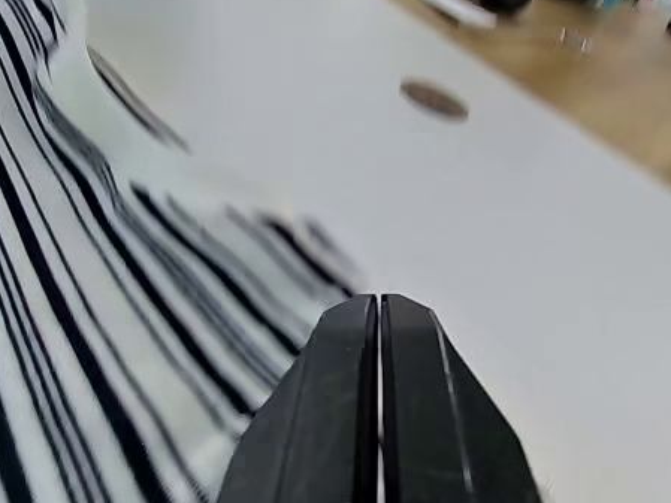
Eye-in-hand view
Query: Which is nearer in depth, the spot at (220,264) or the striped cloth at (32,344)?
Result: I'd say the striped cloth at (32,344).
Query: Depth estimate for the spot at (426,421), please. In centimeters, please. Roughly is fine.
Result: It's 6cm away.
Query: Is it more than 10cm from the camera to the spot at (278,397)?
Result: no
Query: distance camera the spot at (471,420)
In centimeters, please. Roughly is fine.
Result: Around 6cm.
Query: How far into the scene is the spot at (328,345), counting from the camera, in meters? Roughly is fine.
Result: It's 0.07m away.
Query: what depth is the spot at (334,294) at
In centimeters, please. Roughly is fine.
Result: Around 16cm.
